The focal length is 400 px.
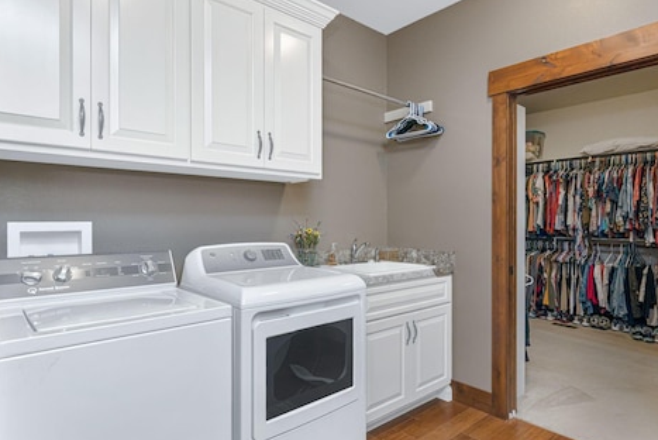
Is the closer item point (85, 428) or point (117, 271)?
point (85, 428)

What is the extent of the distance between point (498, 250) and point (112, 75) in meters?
2.21

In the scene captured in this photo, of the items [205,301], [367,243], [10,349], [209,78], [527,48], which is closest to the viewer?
[10,349]

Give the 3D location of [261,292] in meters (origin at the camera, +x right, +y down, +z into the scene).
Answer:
(-0.26, 0.28, 1.57)

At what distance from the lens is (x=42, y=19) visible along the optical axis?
5.07ft

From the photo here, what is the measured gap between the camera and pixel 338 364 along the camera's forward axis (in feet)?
6.00

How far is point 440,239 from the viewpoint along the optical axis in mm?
2803

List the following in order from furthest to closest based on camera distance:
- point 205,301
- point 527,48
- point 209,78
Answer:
point 527,48 > point 209,78 > point 205,301

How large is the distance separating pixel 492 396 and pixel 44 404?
7.63 ft

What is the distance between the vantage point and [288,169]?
7.23 feet

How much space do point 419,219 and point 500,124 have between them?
2.89 feet

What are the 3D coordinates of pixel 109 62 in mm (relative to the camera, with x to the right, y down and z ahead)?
(-870, -626, 1680)

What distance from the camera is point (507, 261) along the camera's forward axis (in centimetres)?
241

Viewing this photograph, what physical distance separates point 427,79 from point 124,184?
83.1 inches

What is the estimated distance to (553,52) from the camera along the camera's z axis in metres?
2.21

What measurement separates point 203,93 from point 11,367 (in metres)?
1.29

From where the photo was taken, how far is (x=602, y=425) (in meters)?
2.26

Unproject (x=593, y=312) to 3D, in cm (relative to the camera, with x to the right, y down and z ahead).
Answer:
(301, 105, 431)

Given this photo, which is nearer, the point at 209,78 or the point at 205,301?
the point at 205,301

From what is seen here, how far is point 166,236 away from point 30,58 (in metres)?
0.95

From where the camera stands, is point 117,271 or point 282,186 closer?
point 117,271

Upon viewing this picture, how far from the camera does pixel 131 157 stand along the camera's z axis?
1747 mm

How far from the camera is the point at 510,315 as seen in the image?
7.95 feet
